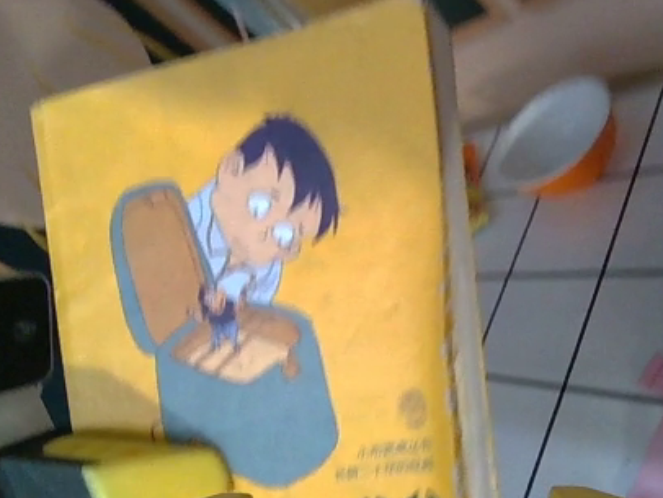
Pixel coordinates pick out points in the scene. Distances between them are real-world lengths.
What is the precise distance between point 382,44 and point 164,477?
0.135 meters

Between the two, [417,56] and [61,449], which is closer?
[417,56]

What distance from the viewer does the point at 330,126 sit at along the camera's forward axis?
0.566 feet

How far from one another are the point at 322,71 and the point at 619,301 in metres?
0.383

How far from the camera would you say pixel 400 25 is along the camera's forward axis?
0.536 feet

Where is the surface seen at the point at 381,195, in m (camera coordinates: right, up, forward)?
(0.013, 0.014, 0.166)

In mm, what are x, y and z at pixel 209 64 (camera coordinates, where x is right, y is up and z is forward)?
(-35, 53, 192)

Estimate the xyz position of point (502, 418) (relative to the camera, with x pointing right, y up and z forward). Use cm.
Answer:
(13.6, -13.5, 49.8)

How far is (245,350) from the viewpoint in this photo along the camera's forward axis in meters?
0.188

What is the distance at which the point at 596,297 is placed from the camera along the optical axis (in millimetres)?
493

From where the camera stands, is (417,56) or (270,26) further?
(270,26)

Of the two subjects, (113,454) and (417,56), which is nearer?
(417,56)

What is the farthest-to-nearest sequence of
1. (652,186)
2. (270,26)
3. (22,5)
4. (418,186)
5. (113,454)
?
1. (270,26)
2. (22,5)
3. (652,186)
4. (113,454)
5. (418,186)

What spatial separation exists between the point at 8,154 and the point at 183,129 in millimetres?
521

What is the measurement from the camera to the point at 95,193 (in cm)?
21.4

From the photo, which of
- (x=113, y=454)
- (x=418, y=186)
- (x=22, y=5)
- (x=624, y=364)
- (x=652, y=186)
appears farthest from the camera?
(x=22, y=5)

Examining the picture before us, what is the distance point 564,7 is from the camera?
594mm

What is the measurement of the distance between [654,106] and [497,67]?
190mm

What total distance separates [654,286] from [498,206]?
0.220 metres

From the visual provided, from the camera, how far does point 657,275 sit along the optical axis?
462mm

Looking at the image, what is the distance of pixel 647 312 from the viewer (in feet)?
1.476

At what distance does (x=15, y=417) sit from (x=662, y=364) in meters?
0.383

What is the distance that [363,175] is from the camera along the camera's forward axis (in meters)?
0.168
